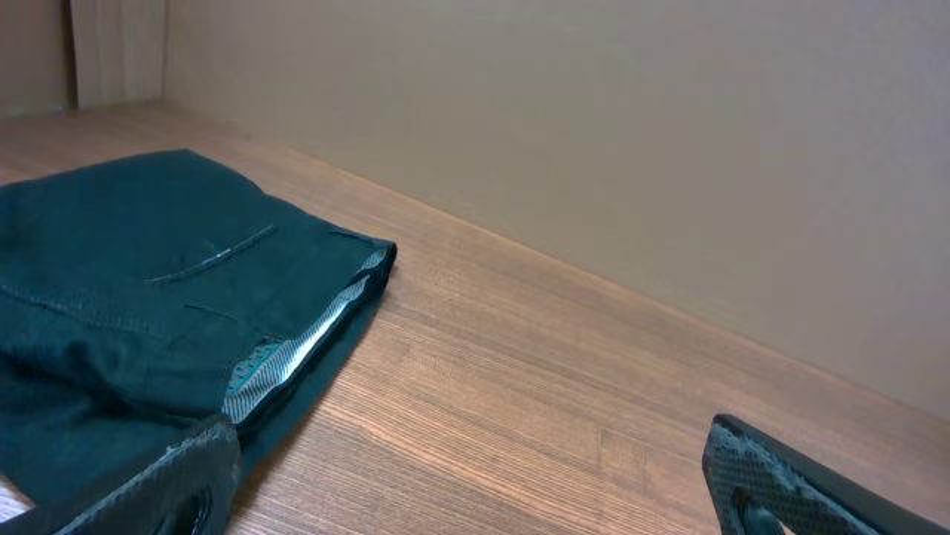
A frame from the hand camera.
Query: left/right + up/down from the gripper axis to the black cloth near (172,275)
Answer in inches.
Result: left by 8.1, down by 3.0
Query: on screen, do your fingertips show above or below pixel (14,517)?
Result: above
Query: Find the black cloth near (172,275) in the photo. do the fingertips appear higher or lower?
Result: lower
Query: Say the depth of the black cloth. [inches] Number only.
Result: 12.8
